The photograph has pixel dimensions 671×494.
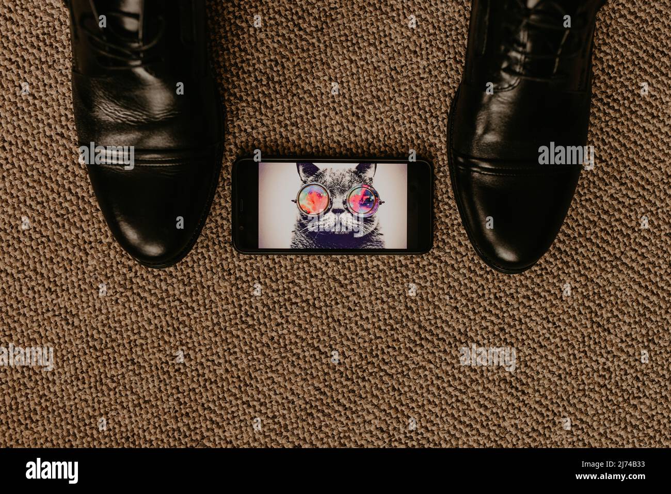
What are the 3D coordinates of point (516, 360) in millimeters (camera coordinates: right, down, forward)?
(214, 134, 558)

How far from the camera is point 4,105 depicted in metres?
0.55

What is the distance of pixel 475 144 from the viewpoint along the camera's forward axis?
50 cm

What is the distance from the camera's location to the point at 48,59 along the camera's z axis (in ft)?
1.78

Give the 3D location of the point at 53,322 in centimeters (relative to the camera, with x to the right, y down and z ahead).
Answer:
(-33, 9, 55)

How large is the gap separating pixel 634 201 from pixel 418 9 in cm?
34

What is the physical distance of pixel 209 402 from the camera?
56 cm

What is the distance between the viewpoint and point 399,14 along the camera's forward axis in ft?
1.79

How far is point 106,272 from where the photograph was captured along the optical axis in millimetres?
551

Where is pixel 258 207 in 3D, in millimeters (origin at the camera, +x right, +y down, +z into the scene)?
(-87, -45, 536)

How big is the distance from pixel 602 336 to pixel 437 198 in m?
0.26

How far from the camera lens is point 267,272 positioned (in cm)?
55

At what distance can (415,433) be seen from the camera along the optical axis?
0.56 metres

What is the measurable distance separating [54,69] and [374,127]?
37 cm

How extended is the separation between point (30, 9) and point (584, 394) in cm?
78

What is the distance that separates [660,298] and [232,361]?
1.68 feet

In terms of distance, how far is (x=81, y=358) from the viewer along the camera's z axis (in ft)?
1.82

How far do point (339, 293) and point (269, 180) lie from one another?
6.1 inches
